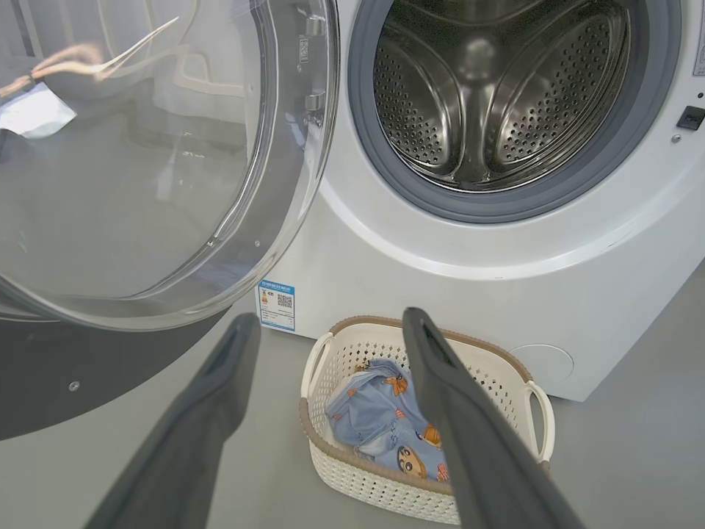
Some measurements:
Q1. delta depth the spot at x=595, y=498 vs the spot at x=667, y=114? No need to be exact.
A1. The range offset of the spot at x=595, y=498 beyond the spot at x=667, y=114 is 136mm.

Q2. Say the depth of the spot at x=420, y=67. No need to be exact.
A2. From the viewpoint of this photo, the spot at x=420, y=67 is 567mm away.

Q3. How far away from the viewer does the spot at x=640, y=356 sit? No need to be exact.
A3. Seen from the camera, the spot at x=640, y=356 lies at a depth of 691mm.

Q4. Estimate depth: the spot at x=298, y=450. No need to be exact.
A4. Relative to the camera, the spot at x=298, y=450 sits at a depth of 495mm.

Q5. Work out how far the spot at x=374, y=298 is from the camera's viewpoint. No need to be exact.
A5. The range from the camera to the spot at x=374, y=298 is 539mm.

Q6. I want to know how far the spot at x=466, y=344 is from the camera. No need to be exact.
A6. The depth of the spot at x=466, y=344 is 514mm.

